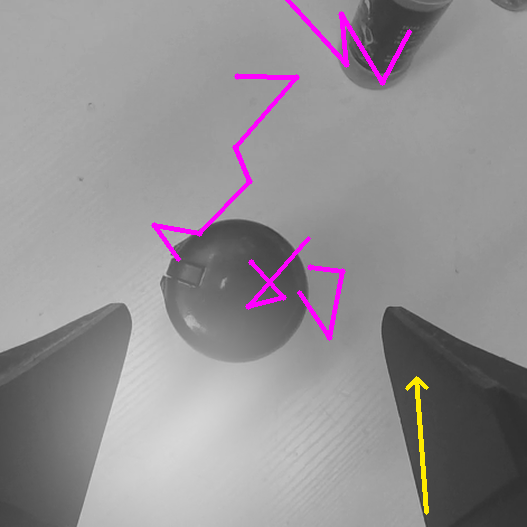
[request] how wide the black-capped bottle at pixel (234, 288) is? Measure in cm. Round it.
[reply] 4 cm
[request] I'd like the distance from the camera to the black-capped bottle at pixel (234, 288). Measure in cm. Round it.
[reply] 12 cm
